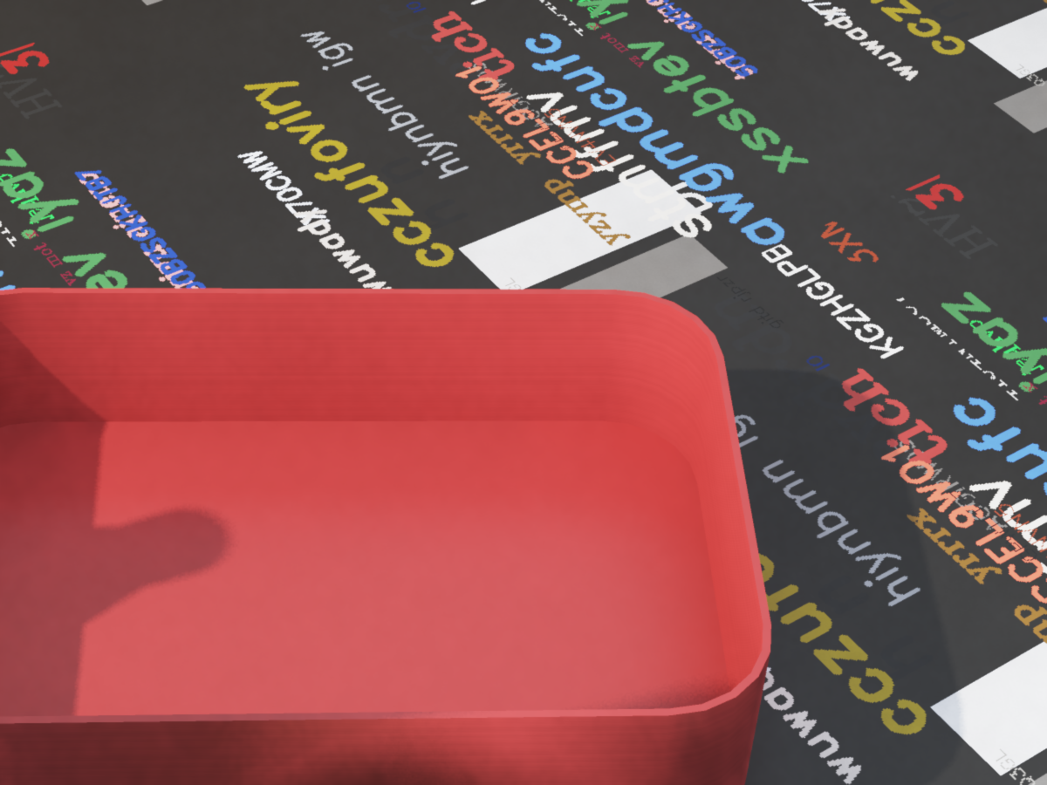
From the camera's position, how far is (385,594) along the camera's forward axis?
87.2 centimetres

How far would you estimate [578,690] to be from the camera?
0.84 m

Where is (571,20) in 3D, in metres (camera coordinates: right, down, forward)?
(0.023, -0.179, 1.150)

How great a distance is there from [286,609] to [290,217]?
227mm

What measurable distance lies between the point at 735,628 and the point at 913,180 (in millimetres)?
314

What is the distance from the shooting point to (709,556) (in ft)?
2.93

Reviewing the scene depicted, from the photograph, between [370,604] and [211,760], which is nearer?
[211,760]

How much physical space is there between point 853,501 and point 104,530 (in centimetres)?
28.6

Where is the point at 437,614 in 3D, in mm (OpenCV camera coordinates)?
(-31, 80, 866)

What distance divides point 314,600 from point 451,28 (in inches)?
14.63

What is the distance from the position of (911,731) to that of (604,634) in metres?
0.11

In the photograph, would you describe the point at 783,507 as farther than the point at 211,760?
Yes

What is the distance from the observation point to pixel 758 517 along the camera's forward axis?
3.001 ft

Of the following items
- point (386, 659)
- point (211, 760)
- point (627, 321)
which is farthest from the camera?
point (627, 321)

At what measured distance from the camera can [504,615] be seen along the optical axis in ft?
2.85

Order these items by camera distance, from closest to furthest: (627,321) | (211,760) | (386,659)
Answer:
(211,760) → (386,659) → (627,321)

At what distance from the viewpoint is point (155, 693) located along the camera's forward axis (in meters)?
0.83

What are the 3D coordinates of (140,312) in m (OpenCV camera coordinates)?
(-0.143, -0.030, 0.891)

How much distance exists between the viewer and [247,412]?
930 mm

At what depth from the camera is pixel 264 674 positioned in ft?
2.76

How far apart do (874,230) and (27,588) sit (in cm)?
40.5

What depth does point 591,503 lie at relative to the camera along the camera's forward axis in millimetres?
911
